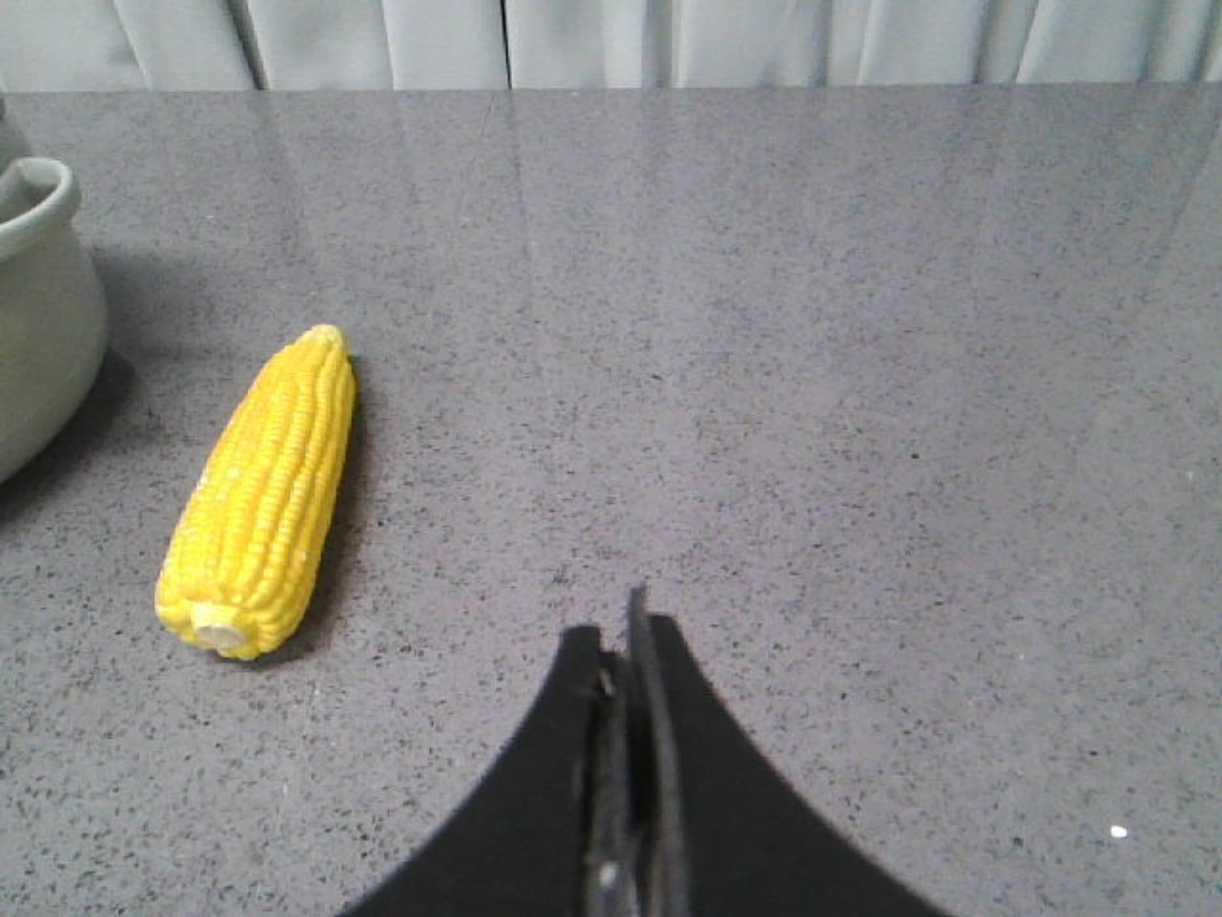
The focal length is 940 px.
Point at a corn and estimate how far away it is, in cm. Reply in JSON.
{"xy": [239, 568], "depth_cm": 32.1}
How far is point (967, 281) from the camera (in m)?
0.518
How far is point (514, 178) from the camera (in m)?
0.621
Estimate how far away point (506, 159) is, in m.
0.642
